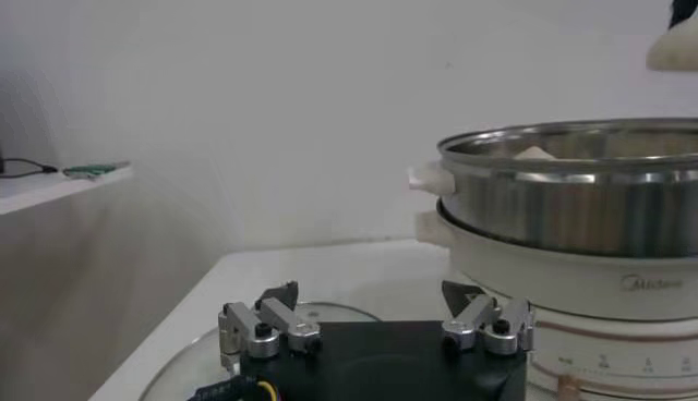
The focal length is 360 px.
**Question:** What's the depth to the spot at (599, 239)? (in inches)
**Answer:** Roughly 10.3 inches.

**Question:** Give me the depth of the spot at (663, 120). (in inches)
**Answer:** The depth is 16.3 inches.

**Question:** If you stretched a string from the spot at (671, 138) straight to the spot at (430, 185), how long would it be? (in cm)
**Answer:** Around 29.1 centimeters, point to point.

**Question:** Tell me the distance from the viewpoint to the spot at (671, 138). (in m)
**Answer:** 0.402 meters, roughly.

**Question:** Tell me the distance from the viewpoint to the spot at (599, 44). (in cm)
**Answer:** 61.5 centimeters or so.

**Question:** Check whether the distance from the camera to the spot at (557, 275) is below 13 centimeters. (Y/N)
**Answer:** N.

